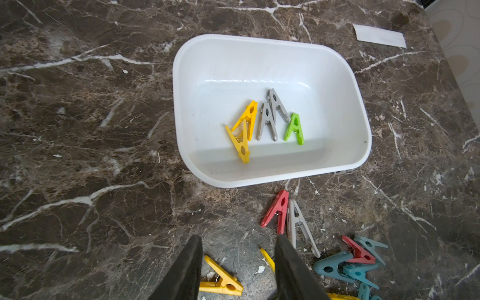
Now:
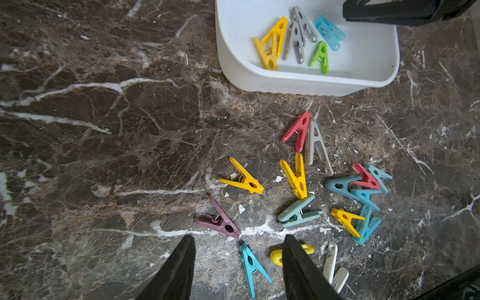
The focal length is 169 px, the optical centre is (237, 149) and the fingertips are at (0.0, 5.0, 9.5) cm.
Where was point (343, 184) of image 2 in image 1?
[332, 267]
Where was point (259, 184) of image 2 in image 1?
[238, 283]
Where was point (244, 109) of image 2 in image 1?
[219, 197]
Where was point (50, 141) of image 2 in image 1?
[13, 273]
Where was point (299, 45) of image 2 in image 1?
[271, 125]
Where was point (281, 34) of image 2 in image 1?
[251, 118]
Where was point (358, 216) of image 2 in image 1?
[356, 297]
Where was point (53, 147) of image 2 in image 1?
[16, 279]
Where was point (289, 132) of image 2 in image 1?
[268, 215]
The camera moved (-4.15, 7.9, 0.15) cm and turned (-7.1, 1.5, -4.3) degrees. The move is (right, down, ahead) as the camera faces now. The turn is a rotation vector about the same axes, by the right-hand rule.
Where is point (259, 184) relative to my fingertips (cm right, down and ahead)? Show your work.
Same point in image 1: (238, 283)
Lens distortion: small
Corrected for the turn = (238, 283) rotated by (7.1, -1.5, 4.3) degrees = (225, 251)
Parallax in y = 251 - 184 = 67 px
Pixels from centre = 251 - 149 = 102 px
Depth = (focal length * move down - pixels from centre * move ahead) / parallax = (169 * 7.9 - 102 * 0.15) / 67 = (1335.1 - 15.3) / 67 = 1319.8 / 67 = 19.7 cm
Right of the camera: about 2.5 cm
Down from the camera: about 3.7 cm
Offset = (right, down, depth) - fingertips = (2.5, 3.7, 19.7) - (0.0, 5.0, 9.5) = (2.5, -1.3, 10.2) cm
Would closing now pinch that exact spot? no
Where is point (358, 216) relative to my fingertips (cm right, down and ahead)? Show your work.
Same point in image 1: (356, 297)
Lens distortion: small
Corrected for the turn = (356, 297) rotated by (7.1, -1.5, 4.3) degrees = (330, 269)
Parallax in y = 269 - 216 = 53 px
Pixels from centre = 269 - 149 = 120 px
Depth = (focal length * move down - pixels from centre * move ahead) / parallax = (169 * 7.9 - 120 * 0.15) / 53 = (1335.1 - 18) / 53 = 1317.1 / 53 = 24.9 cm
Right of the camera: about 18.0 cm
Down from the camera: about 9.2 cm
Offset = (right, down, depth) - fingertips = (18.0, 9.2, 24.9) - (0.0, 5.0, 9.5) = (18.0, 4.2, 15.4) cm
Would closing now pinch that exact spot? no
